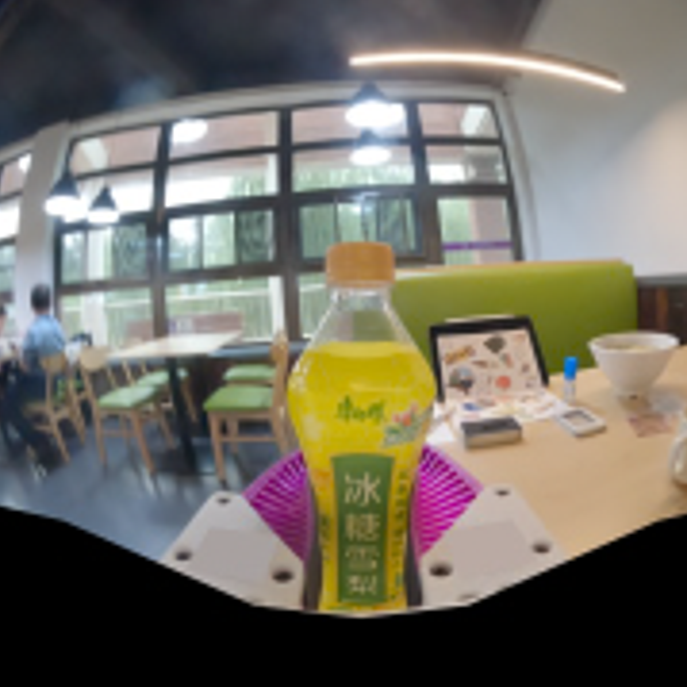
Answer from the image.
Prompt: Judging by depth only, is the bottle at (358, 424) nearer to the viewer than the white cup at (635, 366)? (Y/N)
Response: Y.

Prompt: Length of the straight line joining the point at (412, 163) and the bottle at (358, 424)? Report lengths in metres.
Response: 3.39

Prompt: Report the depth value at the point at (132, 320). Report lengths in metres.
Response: 2.89

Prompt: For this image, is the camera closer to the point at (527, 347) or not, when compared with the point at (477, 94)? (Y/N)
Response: Y.

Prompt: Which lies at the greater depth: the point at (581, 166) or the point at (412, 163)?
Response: point at (412, 163)

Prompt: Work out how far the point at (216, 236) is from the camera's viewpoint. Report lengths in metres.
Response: 2.93

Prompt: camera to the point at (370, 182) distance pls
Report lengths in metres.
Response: 2.95

